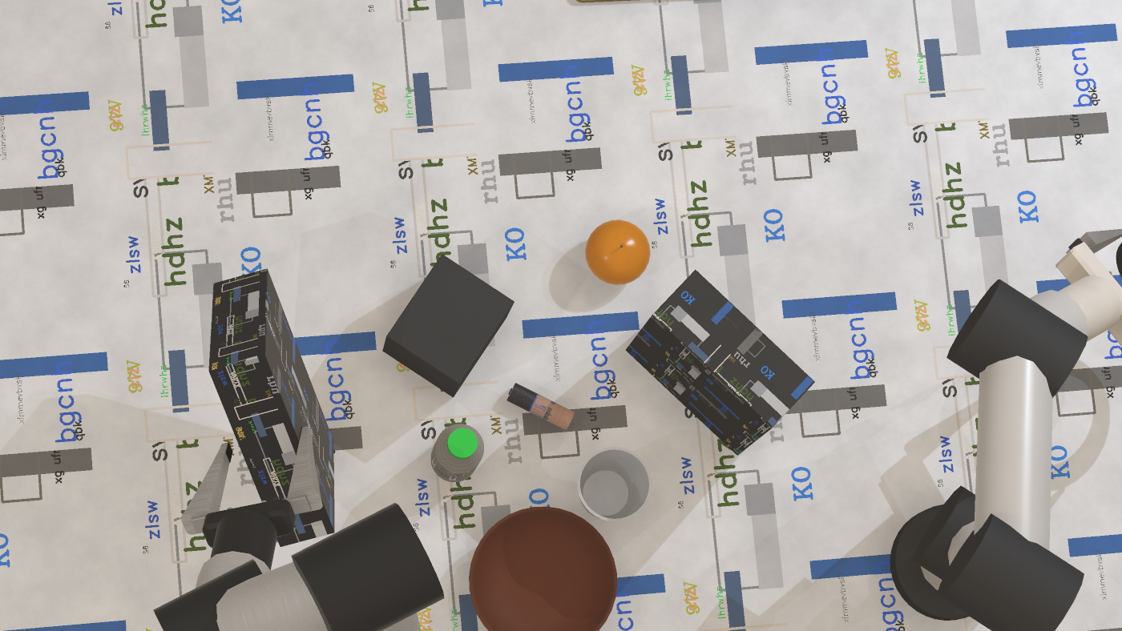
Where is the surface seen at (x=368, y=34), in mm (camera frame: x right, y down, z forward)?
(-206, -300, 3206)

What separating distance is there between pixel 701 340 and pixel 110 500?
2.099ft

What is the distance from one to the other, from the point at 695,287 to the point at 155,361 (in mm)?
581

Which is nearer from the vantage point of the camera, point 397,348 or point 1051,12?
point 397,348

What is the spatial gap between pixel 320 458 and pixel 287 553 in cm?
15.0

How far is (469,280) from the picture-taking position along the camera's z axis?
3.07 meters

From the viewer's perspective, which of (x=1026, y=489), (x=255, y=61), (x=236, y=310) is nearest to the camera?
(x=1026, y=489)

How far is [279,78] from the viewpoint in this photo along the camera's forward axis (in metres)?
3.19

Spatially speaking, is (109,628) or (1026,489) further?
(109,628)

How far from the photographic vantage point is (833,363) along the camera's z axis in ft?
10.48

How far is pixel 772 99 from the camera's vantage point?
3239 mm

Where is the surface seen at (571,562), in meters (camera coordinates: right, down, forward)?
(0.011, 0.258, 3.126)

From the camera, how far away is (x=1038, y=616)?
2.71 meters

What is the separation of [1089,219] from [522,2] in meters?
0.66

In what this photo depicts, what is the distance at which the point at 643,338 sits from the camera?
3067 millimetres

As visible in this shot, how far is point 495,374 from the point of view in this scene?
3.16m

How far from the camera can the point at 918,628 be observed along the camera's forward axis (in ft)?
10.35

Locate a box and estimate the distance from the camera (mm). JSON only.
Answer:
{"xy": [447, 325], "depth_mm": 3064}
